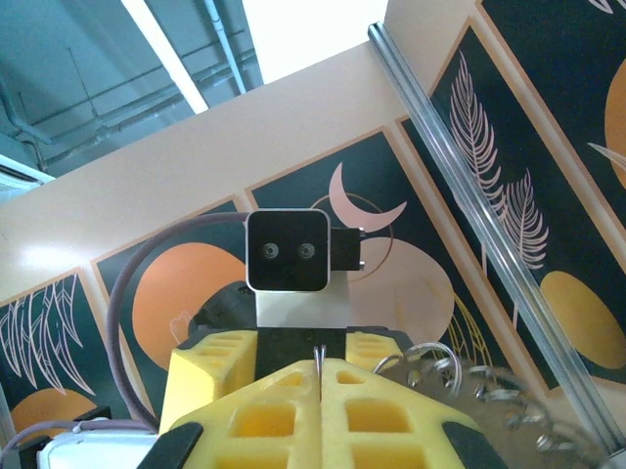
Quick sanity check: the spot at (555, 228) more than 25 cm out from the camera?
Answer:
Yep.
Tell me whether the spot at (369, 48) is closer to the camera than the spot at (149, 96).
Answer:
Yep.
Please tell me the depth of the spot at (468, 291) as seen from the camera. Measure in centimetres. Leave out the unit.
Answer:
76.7
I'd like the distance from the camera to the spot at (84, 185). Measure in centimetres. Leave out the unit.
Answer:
80.8
